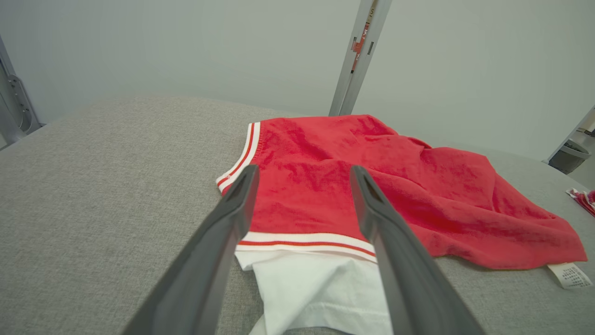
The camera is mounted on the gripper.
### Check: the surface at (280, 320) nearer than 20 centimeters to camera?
Yep.

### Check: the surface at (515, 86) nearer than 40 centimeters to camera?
Nope.

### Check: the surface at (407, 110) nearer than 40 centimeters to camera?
Nope.

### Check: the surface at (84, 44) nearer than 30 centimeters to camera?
Nope.

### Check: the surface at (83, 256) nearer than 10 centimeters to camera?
Nope.

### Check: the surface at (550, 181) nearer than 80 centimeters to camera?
Yep.

